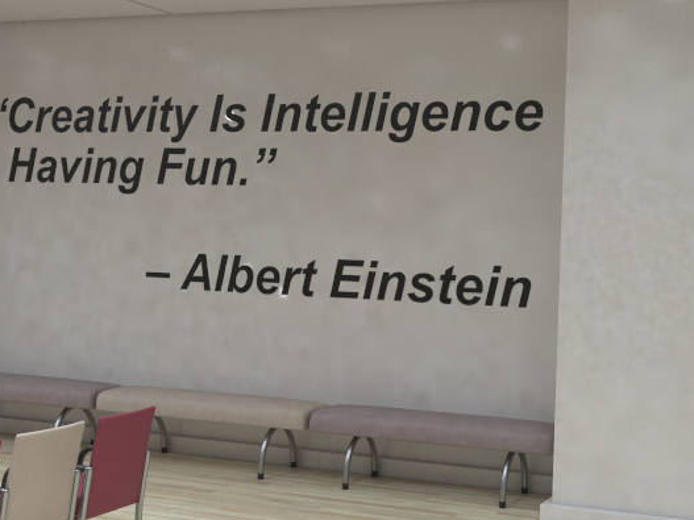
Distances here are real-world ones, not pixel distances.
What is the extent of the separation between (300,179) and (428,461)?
2.35 meters

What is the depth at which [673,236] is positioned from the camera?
6949mm

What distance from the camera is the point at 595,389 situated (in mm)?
7173

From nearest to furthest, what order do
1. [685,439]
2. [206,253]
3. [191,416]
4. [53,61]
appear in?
[685,439]
[191,416]
[206,253]
[53,61]

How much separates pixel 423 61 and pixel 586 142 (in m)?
1.83

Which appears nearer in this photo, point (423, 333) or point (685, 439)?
point (685, 439)

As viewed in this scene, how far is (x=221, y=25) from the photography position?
9348mm

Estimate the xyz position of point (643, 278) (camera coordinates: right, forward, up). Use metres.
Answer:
(1.82, 7.03, -0.11)

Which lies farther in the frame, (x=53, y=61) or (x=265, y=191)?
(x=53, y=61)

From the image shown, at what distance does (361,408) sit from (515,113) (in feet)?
7.82

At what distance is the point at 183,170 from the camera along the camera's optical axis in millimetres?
9519

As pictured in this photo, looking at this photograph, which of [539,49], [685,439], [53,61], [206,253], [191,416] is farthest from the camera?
[53,61]

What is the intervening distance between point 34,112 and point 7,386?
2.33m

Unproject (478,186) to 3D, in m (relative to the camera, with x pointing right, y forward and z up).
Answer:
(0.95, 8.41, 0.53)

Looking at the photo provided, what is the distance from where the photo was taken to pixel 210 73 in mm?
9402

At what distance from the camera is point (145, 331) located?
9699 mm

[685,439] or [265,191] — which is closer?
[685,439]

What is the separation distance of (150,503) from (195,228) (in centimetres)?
251

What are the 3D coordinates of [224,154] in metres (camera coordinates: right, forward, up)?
(-0.96, 9.35, 0.83)

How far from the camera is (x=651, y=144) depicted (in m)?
7.00

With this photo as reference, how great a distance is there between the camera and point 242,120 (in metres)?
9.27

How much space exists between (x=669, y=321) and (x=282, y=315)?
3276mm

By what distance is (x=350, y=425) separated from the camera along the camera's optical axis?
8.24m
